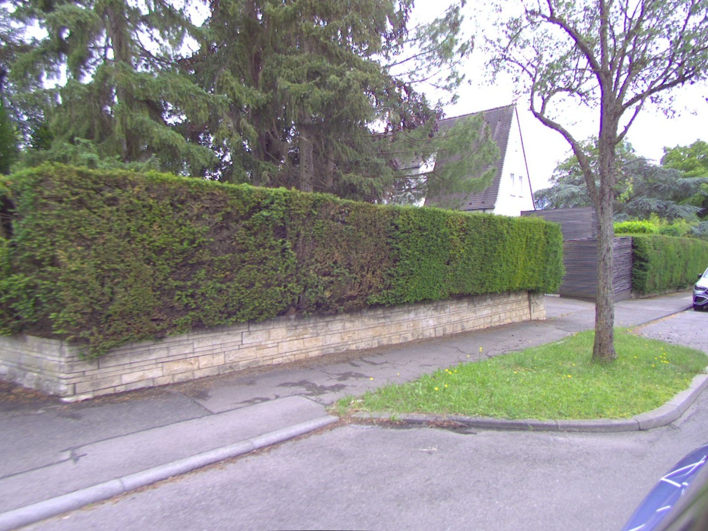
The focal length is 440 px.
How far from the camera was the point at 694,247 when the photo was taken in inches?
937

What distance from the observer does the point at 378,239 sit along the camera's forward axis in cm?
694

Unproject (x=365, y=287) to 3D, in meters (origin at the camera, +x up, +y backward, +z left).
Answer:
(-0.33, -6.92, -0.17)

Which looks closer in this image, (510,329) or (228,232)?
(228,232)

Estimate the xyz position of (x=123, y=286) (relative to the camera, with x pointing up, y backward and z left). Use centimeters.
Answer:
(-21, -437, 237)

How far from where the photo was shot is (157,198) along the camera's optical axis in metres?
4.55

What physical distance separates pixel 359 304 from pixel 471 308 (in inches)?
143

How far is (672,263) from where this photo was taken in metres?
20.7

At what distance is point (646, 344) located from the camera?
7.71 meters

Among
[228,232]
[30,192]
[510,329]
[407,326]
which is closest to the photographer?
[30,192]

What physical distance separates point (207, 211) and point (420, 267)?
388cm

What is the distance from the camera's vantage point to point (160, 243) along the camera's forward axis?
455 centimetres

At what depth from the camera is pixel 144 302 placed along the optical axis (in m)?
4.50

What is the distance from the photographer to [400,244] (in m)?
7.23

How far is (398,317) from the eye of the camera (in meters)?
7.91

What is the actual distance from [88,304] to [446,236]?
233 inches

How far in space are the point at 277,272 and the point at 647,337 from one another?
7.09 meters

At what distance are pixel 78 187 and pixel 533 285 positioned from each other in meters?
10.1

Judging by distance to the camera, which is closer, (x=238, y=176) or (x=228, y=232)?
(x=228, y=232)

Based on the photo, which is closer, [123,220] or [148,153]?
[123,220]

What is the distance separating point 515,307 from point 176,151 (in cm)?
858

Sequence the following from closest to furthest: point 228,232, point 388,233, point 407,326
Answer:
point 228,232, point 388,233, point 407,326

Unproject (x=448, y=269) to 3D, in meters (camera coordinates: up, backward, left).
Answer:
(-0.08, -8.30, -1.73)
